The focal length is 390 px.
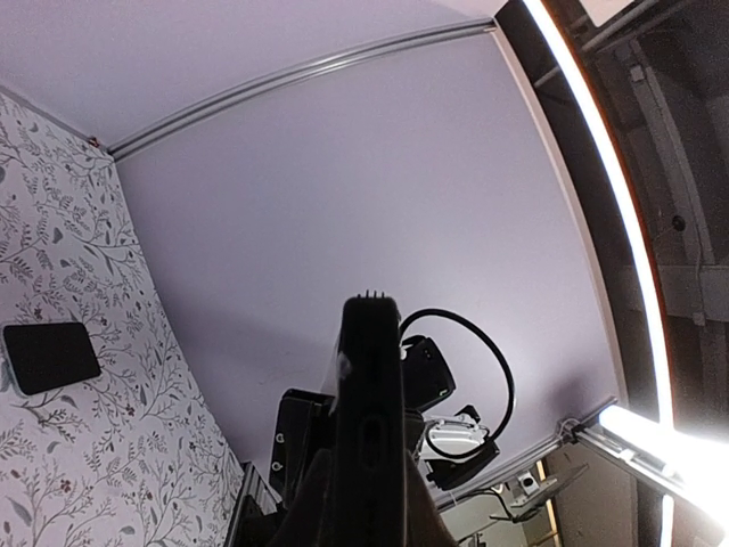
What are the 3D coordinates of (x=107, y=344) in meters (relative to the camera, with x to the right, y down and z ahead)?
(-0.340, 0.103, 0.440)

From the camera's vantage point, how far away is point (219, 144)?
0.74 m

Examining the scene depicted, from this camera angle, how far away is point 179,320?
28.72 inches

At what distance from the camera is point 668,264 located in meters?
2.00

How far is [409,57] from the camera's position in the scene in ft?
2.59

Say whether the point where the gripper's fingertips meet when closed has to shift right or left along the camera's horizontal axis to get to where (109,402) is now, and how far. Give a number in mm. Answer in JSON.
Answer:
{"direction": "left", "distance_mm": 308}

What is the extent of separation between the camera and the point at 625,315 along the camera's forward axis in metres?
2.46

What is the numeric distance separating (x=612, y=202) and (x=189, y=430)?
276.6cm

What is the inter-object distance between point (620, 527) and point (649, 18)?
4313mm

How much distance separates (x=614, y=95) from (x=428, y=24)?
230.5 centimetres

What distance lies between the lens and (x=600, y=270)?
2.57m

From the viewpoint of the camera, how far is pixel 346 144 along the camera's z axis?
774mm

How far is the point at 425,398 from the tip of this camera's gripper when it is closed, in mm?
250

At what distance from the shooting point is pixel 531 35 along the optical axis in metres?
2.22

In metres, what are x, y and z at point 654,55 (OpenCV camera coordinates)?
(1.714, -1.242, 1.584)

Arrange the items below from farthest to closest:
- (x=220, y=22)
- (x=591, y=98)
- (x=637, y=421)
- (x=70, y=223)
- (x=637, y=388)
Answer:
(x=637, y=388), (x=591, y=98), (x=637, y=421), (x=220, y=22), (x=70, y=223)

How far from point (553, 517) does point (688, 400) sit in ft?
10.94

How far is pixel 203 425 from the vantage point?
2.054 ft

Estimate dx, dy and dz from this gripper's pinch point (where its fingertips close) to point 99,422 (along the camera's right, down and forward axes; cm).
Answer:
(-29.9, 12.4, 25.8)

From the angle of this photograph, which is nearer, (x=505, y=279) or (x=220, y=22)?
(x=220, y=22)

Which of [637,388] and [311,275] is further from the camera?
[637,388]

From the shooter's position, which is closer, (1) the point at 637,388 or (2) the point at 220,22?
(2) the point at 220,22

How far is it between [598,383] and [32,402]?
3.708ft

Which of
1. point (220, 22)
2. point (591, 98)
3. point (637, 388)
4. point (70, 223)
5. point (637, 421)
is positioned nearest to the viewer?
point (70, 223)

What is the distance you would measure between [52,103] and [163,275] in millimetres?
404

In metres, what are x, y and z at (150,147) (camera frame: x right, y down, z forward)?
(-0.446, -0.256, 0.718)

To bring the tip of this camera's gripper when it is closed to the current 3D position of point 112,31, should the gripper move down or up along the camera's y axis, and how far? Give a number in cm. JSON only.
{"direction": "up", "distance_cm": 36.9}
